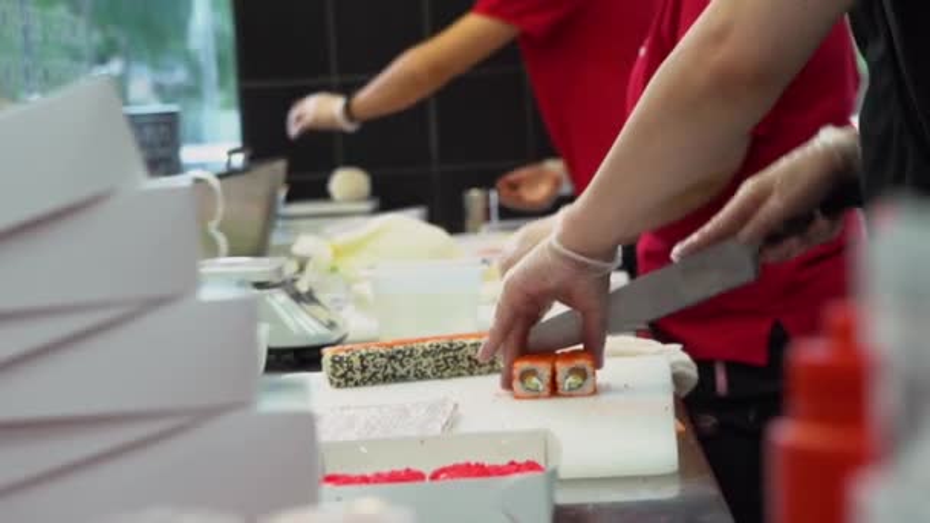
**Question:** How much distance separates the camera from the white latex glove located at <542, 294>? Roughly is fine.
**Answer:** It's 6 feet away.

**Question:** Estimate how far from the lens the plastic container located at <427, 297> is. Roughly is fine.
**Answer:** It's about 7 feet away.

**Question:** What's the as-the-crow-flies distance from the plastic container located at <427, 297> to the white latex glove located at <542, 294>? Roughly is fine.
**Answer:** It comes to 1 foot.

